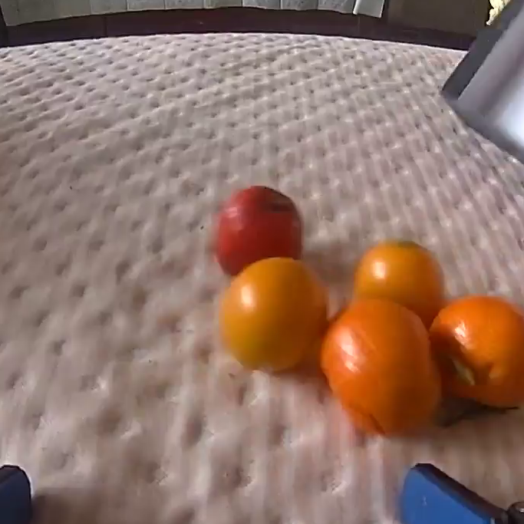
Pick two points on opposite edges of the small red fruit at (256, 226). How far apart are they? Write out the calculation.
Actual size ≈ 3.3 cm
Edge pixels: (214, 238), (299, 216)
Apparent size = √((299 - 214)² + (238 - 216)²) = 88 px
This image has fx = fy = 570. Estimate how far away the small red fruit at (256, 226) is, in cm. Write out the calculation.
Distance from the camera = focal length · actual size / apparent size = 570 · 3.3 / 88 = 21.4 cm
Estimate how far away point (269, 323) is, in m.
0.174
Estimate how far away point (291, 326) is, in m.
0.174
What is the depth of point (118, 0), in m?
1.494
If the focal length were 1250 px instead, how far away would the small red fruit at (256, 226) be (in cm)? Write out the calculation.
Distance from the camera = focal length · actual size / apparent size = 1250 · 3.3 / 88 = 46.9 cm
